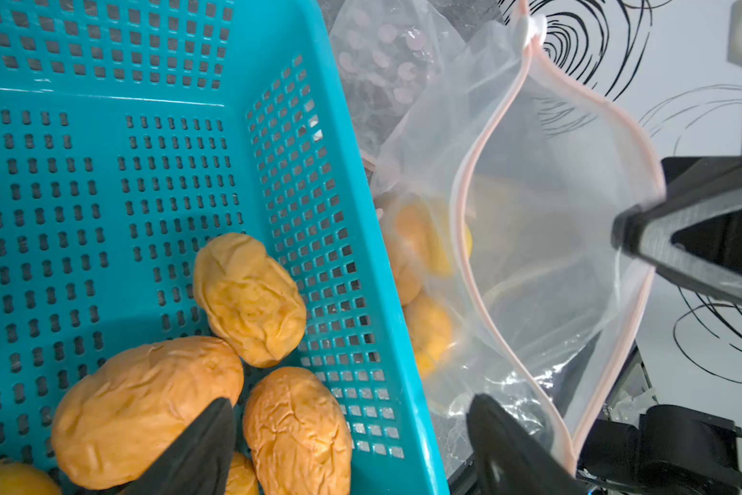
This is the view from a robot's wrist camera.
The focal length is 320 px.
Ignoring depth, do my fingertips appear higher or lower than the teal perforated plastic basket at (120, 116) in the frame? Lower
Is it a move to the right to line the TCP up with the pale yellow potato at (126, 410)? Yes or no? No
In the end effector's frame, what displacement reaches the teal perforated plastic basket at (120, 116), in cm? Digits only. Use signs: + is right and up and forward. [-16.2, 5.4, 17.7]
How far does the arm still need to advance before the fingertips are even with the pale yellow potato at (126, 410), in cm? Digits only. 4.0
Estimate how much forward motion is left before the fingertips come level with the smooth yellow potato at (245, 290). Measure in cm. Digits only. 9.8
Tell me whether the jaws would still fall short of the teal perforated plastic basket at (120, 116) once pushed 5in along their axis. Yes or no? Yes
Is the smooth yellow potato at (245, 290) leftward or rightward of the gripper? left
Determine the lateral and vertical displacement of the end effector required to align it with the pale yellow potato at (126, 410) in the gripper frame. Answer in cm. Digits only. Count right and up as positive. [-10.7, -5.3]
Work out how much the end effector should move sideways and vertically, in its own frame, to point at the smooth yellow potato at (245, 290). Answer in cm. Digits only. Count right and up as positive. [-6.4, -2.9]
